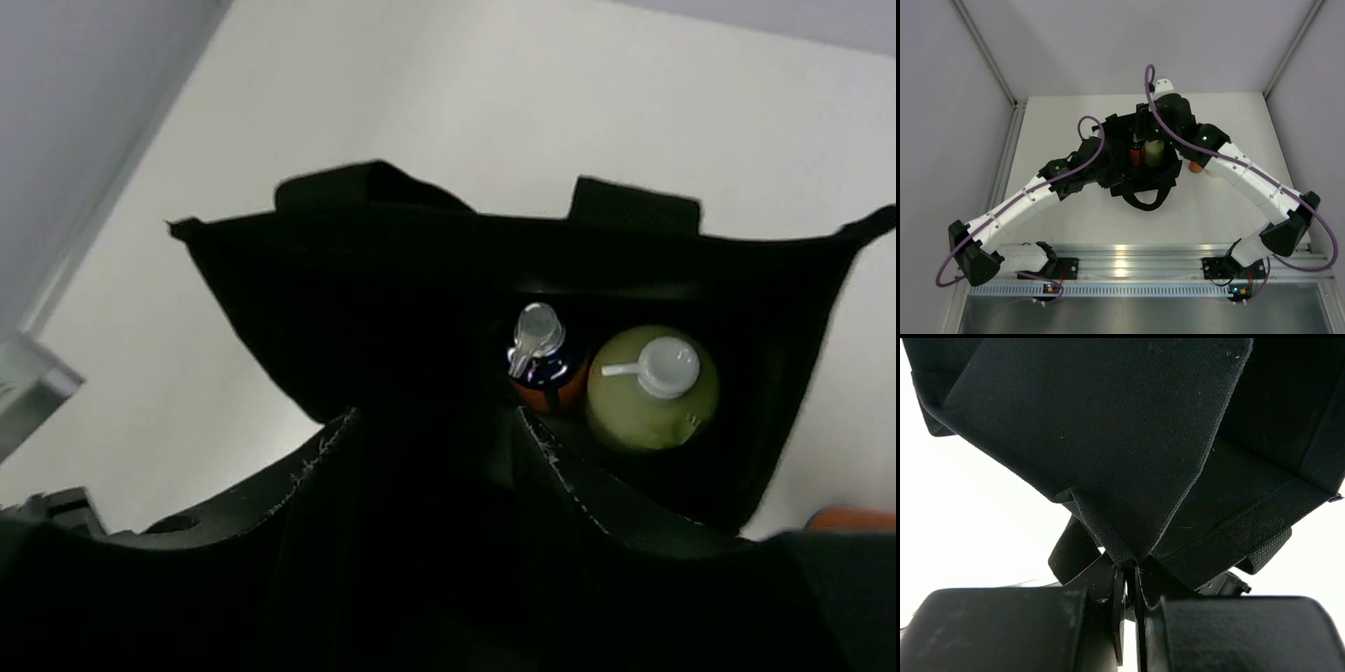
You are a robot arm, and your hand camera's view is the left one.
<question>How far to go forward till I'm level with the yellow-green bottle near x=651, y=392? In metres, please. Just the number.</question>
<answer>0.083</answer>
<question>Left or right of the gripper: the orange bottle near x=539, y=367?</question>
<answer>right</answer>
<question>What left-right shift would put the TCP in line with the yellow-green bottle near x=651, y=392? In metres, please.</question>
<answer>0.111 to the right</answer>
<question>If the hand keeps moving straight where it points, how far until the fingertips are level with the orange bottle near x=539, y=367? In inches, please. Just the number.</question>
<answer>4.2</answer>
